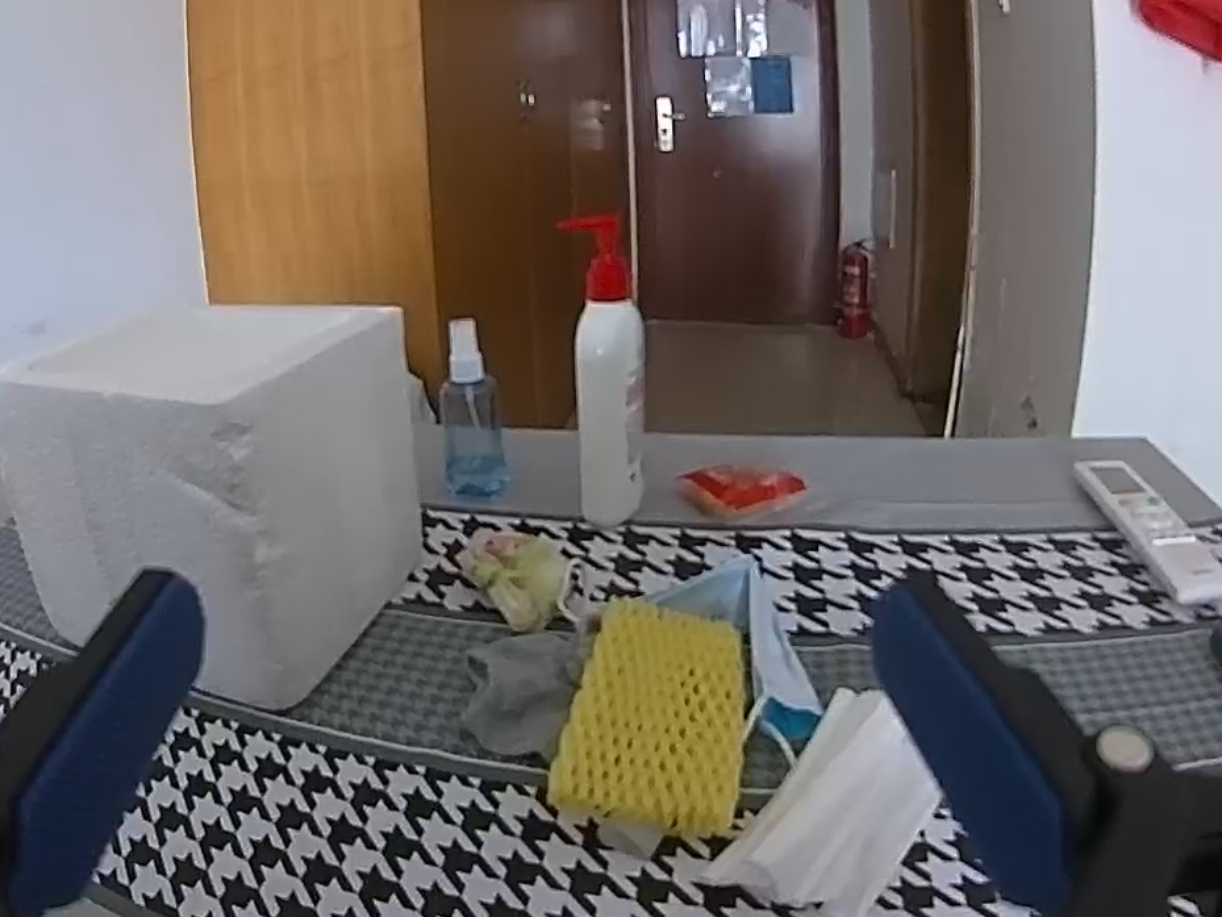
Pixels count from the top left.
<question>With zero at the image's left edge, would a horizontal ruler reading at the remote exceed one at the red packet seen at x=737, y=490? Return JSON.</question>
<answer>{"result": "yes"}</answer>
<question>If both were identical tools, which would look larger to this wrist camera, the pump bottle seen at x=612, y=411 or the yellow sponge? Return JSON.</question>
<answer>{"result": "the yellow sponge"}</answer>
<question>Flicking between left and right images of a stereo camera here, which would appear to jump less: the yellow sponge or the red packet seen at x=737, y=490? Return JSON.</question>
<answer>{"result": "the red packet"}</answer>
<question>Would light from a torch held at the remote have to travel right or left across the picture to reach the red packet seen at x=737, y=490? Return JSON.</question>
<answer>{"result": "left"}</answer>
